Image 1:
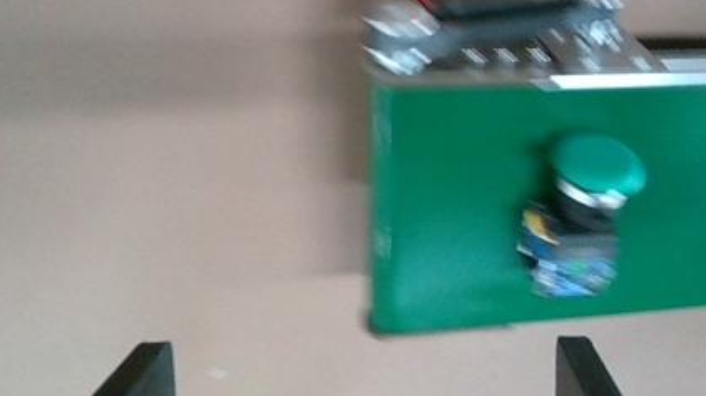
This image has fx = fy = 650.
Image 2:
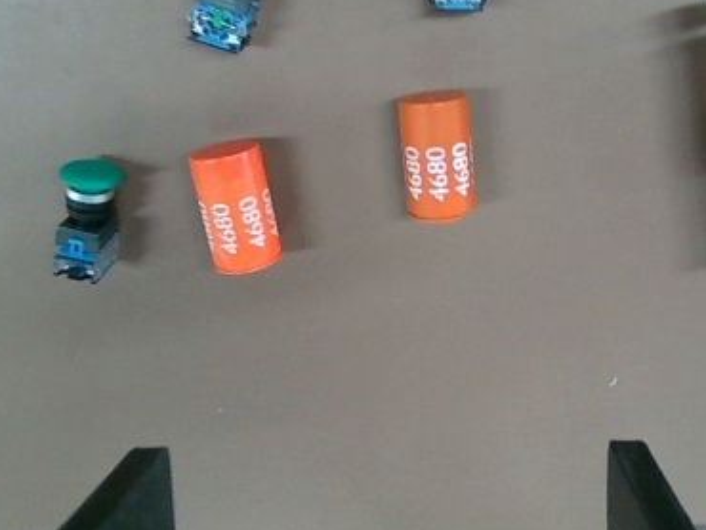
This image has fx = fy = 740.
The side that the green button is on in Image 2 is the left.
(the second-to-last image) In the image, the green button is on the right.
